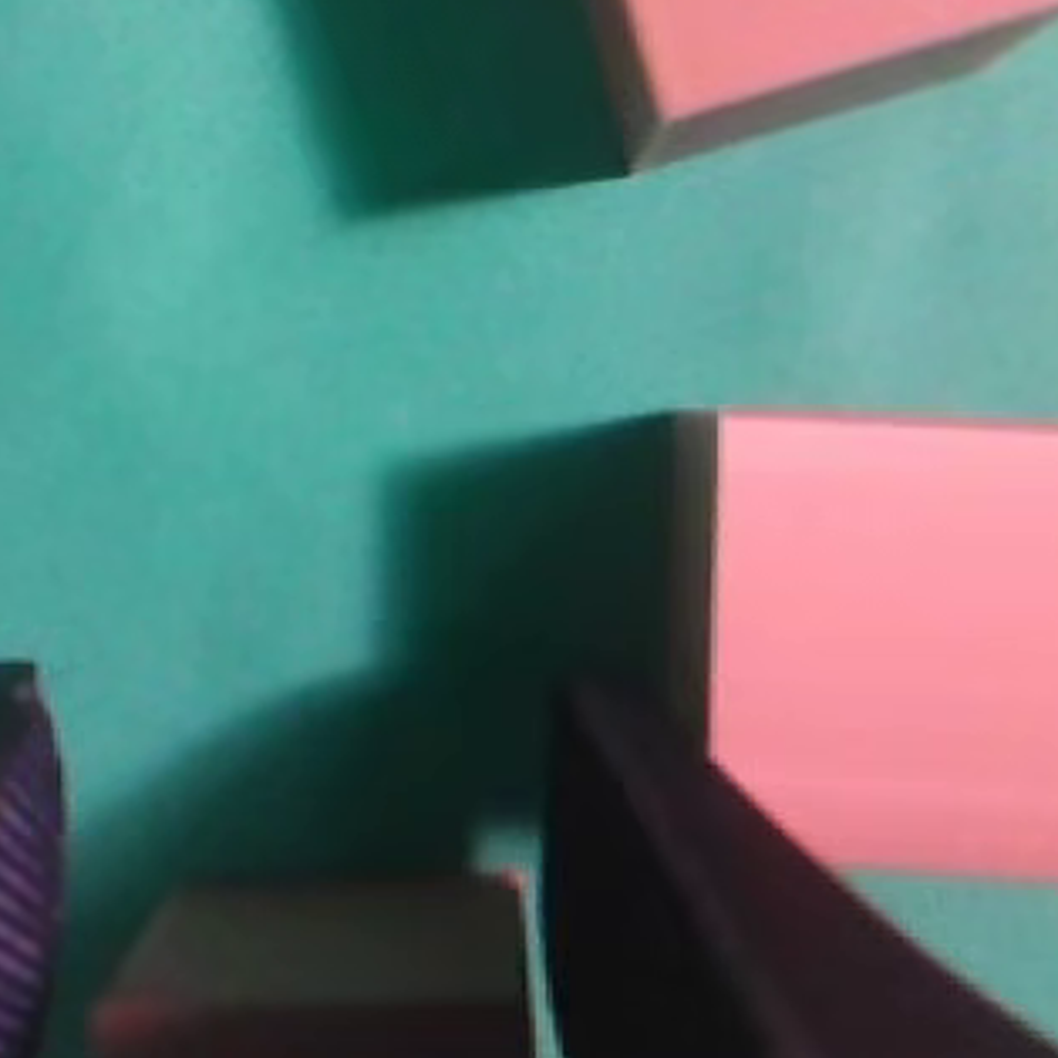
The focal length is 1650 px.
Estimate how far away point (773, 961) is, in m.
0.079
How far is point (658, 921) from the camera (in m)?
0.089
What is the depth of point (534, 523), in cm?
13.9
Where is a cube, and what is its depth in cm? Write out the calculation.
Pixel: (321, 1005)
Edge pixels: (96, 1041), (530, 1012)
Span in pixels = sqrt((530 - 96)^2 + (1041 - 1012)^2) = 435 px
Actual span: about 2.8 cm
Distance from the camera = focal length * actual span / span in pixels = 1650 * 2.8 / 435 = 10.6 cm
